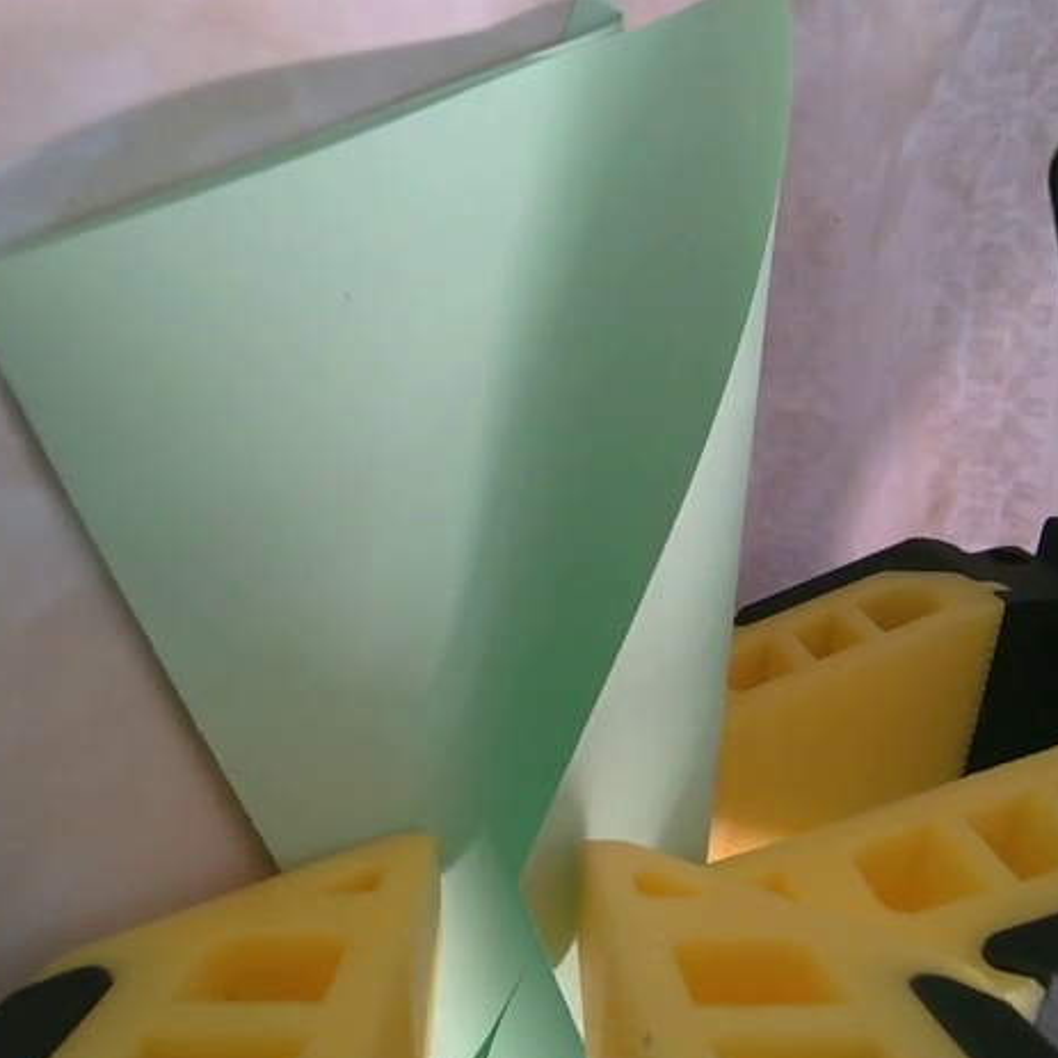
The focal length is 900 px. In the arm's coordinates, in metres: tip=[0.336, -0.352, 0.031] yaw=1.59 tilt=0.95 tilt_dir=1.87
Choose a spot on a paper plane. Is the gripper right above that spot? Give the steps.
Paper plane: at (405, 499)
Where the gripper would land: (412, 836)
Gap right in the image ≈ -0.008 m
Gap up in the image ≈ 0.041 m
Image right, in the arm's axes = (cos(yaw), sin(yaw)) = (cos(1.59), sin(1.59)) = (-0.019, 1.000)
Image up, in the arm's axes = (-sin(yaw), cos(yaw)) = (-1.000, -0.019)
Move = gap right * image right + gap up * image up = -0.008 * (-0.019, 1.000) + 0.041 * (-1.000, -0.019) = (-0.041, -0.009) m
New position = tip + move = (0.336, -0.352) + (-0.041, -0.009) = (0.295, -0.361) m
Distance to move = sqrt((-0.041)^2 + (-0.009)^2) = 0.042 m
Lined up (within 0.02 m)? 0.042 >= 0.02, so no
